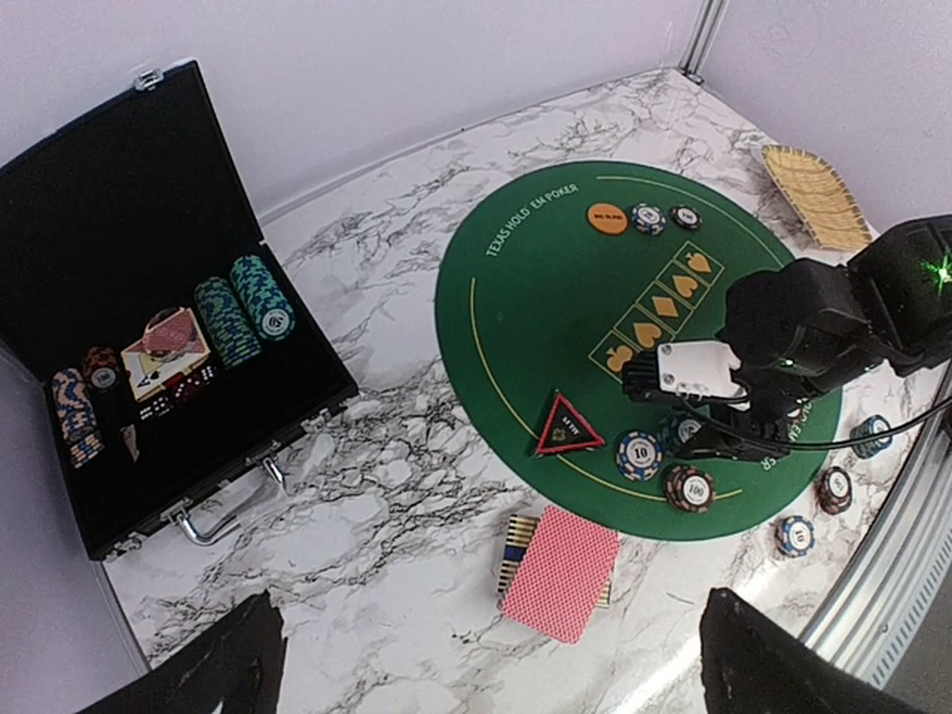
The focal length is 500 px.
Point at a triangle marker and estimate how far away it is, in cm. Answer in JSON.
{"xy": [567, 432], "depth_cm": 43.2}
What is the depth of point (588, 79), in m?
0.723
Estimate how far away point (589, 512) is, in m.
0.410
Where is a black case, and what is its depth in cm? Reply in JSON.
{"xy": [127, 208], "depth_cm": 36.1}
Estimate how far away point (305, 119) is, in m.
0.493
